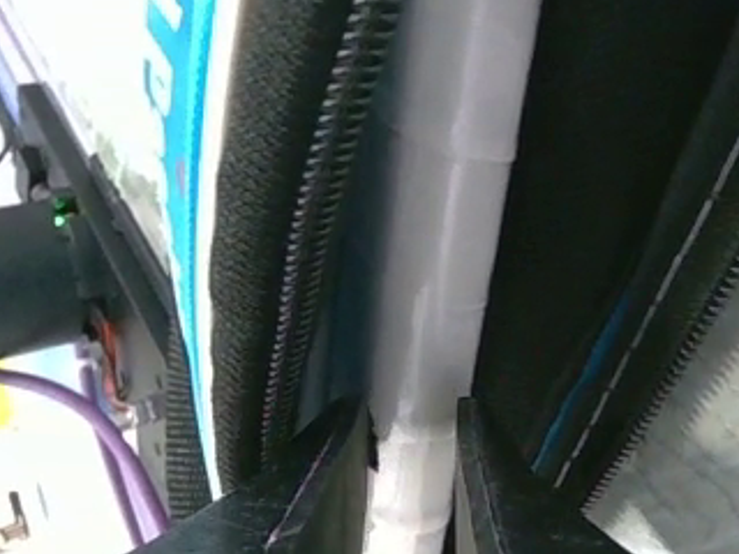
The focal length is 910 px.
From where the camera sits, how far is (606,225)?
13.2cm

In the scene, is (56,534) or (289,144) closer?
(289,144)

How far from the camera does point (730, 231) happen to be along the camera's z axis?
113 mm

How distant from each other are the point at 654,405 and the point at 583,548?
0.055 m

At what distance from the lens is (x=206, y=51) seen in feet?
0.385

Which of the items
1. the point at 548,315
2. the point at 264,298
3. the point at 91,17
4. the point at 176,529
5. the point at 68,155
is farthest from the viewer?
the point at 68,155

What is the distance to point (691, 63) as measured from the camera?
11.5 cm

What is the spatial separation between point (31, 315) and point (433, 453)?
0.267 m

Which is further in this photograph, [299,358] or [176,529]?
[299,358]

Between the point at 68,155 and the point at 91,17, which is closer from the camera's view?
the point at 91,17

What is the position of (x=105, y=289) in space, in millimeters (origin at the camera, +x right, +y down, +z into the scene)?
(-108, 5, 381)

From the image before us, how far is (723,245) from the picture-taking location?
11.4 centimetres

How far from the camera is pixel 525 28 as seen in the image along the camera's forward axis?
0.108 metres

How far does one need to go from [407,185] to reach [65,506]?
643 mm

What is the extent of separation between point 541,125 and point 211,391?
0.060m

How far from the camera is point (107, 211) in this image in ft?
1.260

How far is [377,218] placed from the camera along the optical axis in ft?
0.421

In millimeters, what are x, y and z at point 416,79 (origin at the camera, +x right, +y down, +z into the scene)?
(6, -24, 112)

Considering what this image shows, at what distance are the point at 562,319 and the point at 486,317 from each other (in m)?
0.012

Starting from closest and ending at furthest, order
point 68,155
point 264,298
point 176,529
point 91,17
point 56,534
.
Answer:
point 176,529, point 264,298, point 91,17, point 68,155, point 56,534

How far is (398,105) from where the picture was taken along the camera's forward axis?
0.379 feet

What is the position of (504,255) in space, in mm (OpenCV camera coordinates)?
(21, -3, 140)

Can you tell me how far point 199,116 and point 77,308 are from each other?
10.98 inches
